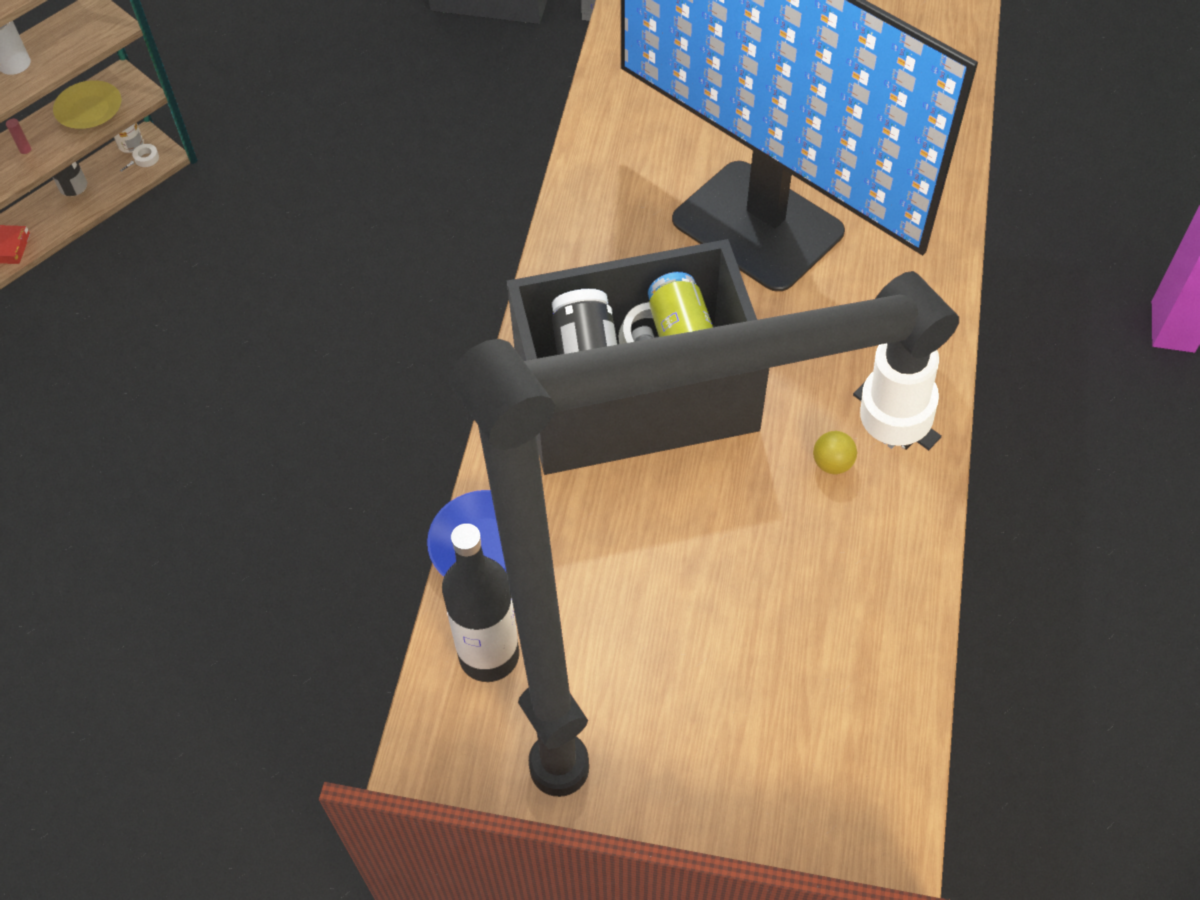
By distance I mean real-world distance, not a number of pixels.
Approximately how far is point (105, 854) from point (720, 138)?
1.628 meters

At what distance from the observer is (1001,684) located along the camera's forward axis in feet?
8.695

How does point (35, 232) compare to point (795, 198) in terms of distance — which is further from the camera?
point (35, 232)

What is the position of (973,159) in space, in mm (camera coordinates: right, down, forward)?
(575, -448, 2188)

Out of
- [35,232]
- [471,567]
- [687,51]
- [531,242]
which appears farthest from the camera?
[35,232]

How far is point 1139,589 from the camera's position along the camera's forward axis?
9.025ft

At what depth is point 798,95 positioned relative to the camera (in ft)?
6.095

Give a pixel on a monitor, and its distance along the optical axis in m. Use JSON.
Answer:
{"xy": [805, 119], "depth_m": 1.879}

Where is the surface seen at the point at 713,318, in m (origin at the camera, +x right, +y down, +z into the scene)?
(0.160, -0.186, 2.007)

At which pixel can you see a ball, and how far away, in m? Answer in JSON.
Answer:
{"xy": [835, 452], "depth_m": 1.845}

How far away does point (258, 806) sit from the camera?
2.548 meters

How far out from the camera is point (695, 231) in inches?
82.90

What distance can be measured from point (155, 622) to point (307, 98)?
1.426 meters

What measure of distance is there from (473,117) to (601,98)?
1253 mm

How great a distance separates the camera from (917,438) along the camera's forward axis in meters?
1.416

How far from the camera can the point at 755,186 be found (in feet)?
6.793

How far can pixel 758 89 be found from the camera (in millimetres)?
1906

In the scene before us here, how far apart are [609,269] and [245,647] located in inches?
49.47

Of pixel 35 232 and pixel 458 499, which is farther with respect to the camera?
pixel 35 232
